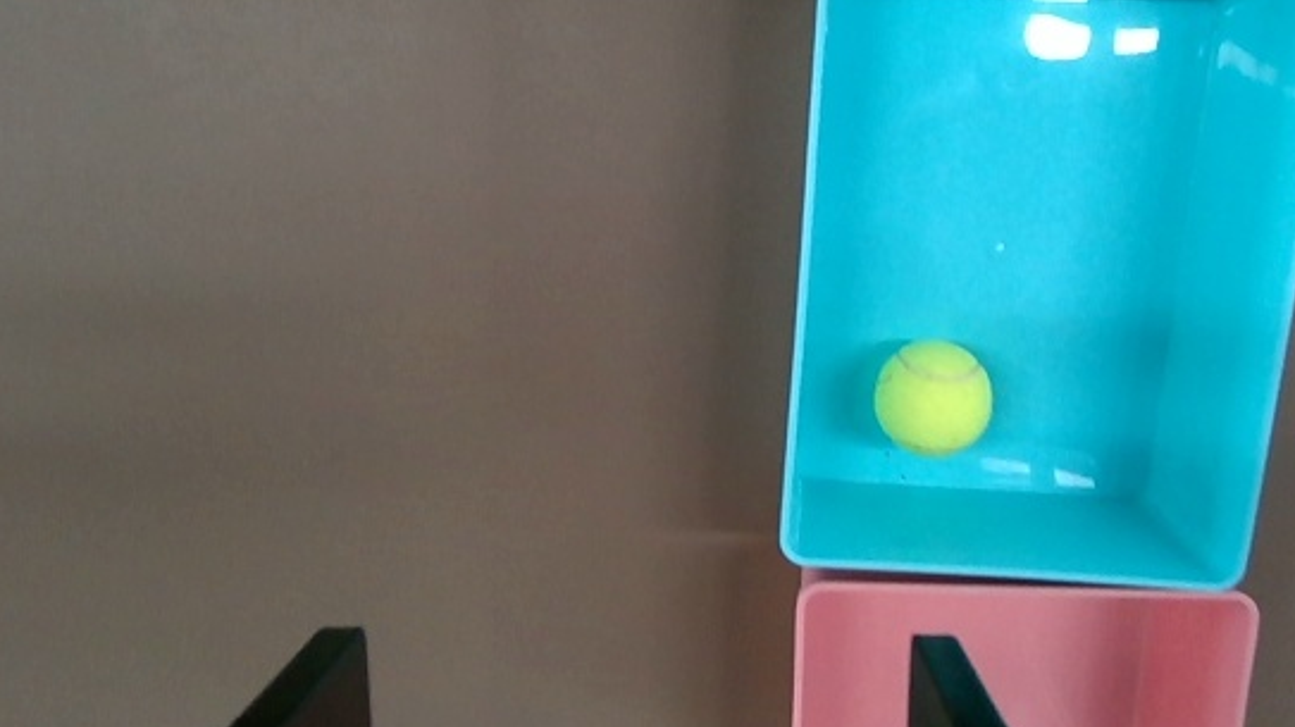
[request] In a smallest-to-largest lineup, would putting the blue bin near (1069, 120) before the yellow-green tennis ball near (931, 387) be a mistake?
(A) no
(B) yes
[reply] B
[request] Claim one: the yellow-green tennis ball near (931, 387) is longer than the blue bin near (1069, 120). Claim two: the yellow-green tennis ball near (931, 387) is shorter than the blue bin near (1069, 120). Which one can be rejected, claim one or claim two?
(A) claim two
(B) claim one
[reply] B
